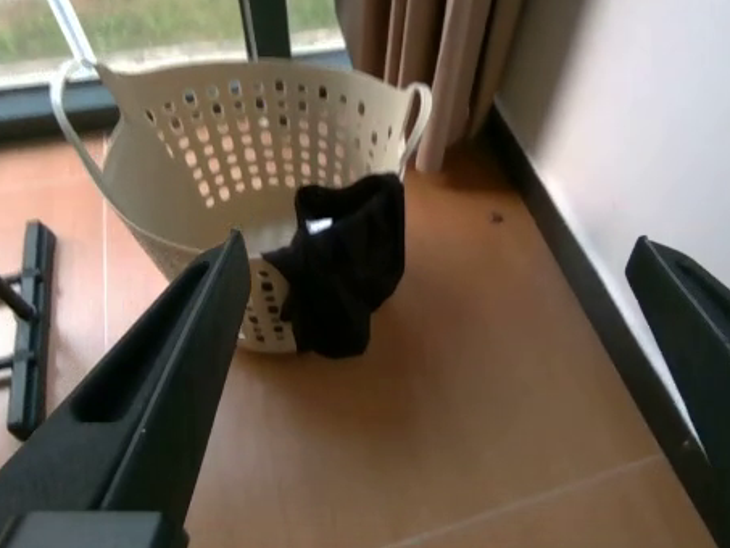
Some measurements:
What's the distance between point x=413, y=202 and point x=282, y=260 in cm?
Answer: 47.1 cm
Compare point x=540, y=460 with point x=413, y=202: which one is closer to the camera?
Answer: point x=540, y=460
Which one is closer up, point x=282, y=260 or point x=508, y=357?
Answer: point x=282, y=260
